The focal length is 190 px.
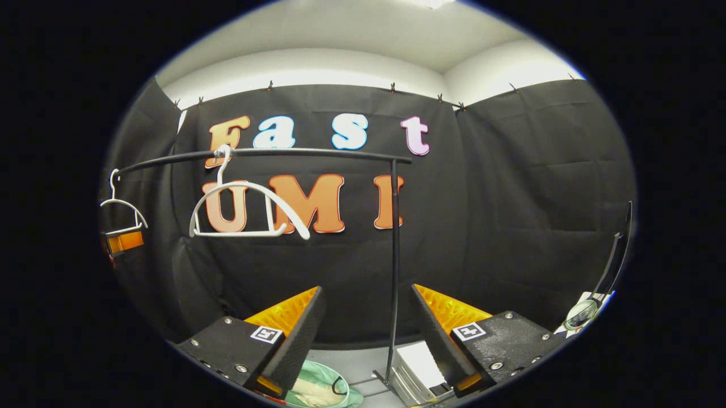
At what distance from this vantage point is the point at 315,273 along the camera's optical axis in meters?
0.801

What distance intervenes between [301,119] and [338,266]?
0.895 metres

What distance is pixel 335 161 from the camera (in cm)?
85.4

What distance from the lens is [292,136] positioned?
0.830 metres

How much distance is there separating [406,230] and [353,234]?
278 millimetres

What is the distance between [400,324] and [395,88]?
1.785 m

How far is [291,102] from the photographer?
0.835 m

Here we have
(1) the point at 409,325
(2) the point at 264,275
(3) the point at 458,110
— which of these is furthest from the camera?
(3) the point at 458,110

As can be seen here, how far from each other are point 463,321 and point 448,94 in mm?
1691

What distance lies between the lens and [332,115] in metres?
0.876

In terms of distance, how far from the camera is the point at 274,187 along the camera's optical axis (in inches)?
30.74

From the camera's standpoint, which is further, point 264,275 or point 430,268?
point 430,268

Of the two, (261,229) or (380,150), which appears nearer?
(261,229)

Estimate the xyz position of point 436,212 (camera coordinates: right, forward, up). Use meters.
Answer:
(0.404, 0.958, -0.029)

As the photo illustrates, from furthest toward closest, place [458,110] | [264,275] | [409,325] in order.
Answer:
1. [458,110]
2. [409,325]
3. [264,275]

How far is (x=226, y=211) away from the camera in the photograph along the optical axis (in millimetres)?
732

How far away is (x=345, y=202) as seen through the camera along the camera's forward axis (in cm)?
84.9

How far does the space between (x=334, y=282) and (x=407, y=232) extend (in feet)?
1.543

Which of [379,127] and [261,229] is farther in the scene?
[379,127]

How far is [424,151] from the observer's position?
0.971 m

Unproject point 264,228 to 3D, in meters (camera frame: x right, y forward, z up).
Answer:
(-0.480, 0.771, -0.111)

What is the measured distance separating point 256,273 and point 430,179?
3.617 feet

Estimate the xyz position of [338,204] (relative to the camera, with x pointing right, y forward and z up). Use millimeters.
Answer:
(-119, 842, 18)
